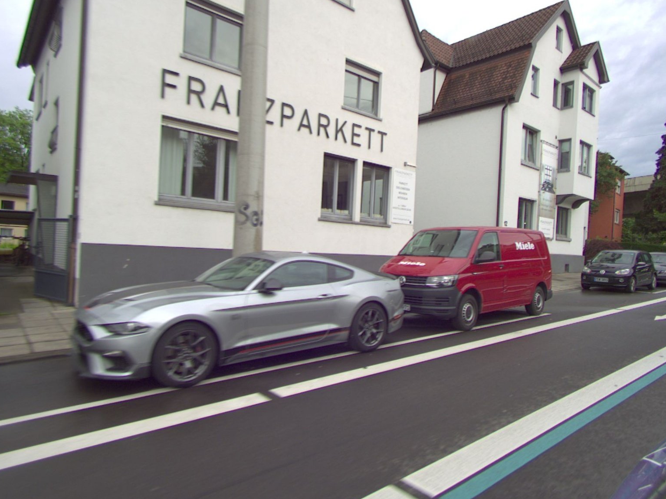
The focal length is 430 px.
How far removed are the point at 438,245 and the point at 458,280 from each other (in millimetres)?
2343

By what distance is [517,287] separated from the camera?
29.9 feet

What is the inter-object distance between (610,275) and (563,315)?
308 inches

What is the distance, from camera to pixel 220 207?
10026 millimetres

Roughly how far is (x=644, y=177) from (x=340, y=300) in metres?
61.5

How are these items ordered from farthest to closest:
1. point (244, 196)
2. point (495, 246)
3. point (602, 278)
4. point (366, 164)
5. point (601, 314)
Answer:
point (602, 278)
point (366, 164)
point (601, 314)
point (495, 246)
point (244, 196)

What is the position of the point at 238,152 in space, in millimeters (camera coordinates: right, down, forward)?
(-1781, -1758, 8006)

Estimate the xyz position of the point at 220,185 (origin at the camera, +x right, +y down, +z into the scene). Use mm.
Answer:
(-2700, -1479, 10171)

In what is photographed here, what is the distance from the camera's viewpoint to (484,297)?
27.1ft

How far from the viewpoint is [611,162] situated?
39931 mm

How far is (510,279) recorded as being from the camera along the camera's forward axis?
8919 mm

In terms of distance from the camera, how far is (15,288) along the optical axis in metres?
9.61

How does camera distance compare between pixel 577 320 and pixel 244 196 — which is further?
pixel 577 320

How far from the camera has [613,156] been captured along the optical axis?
1864 inches

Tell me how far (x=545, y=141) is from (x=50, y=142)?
20033 mm

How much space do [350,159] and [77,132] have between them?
7221 millimetres

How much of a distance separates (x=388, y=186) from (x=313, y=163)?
3252 millimetres

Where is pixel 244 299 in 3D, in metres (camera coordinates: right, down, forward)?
(-1.02, 0.56, 4.92)

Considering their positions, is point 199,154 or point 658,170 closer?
point 199,154

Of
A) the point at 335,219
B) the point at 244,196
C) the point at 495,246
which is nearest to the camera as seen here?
the point at 244,196

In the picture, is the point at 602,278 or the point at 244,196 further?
the point at 602,278

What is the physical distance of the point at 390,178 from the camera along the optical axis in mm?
13987

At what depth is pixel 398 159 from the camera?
14.1 metres
